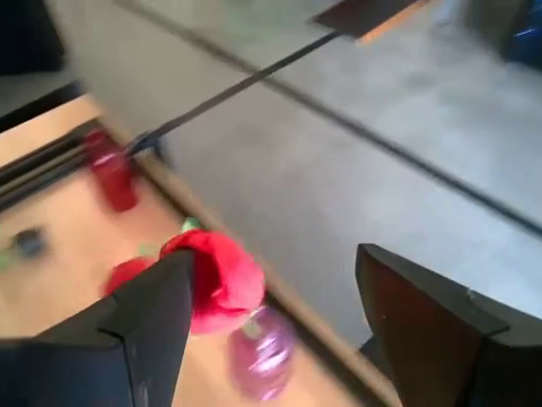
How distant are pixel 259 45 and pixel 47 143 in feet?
7.050

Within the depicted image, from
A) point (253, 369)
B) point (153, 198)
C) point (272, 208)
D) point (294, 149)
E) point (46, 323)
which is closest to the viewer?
point (253, 369)

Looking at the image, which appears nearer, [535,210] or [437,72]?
[535,210]

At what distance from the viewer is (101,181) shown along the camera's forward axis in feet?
1.584

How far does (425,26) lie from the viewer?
267.0 cm

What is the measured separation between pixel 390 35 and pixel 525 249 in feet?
5.588

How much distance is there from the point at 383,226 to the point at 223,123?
0.989 metres

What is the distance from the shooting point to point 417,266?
8.9cm

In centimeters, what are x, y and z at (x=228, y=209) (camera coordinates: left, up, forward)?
(19.3, -2.7, 163.7)

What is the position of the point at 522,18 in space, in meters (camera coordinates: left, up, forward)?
(-1.408, 1.042, 2.202)

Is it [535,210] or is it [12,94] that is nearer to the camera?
[535,210]

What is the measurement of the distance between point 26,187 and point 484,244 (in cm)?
162.8

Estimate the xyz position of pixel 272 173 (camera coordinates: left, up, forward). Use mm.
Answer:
(-4, 145, 1779)

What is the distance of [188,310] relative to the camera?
9.4 cm

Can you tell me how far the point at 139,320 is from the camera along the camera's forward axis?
63 mm

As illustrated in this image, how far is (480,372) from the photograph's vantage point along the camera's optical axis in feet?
0.202

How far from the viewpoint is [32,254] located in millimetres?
482

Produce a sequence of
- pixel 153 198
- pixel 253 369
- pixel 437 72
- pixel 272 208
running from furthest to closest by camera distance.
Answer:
pixel 437 72
pixel 272 208
pixel 153 198
pixel 253 369

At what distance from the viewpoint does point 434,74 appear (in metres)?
2.304

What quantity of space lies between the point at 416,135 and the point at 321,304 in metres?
1.087

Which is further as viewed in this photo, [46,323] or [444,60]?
[444,60]

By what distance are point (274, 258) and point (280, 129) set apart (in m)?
0.785

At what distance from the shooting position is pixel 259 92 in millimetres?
2190
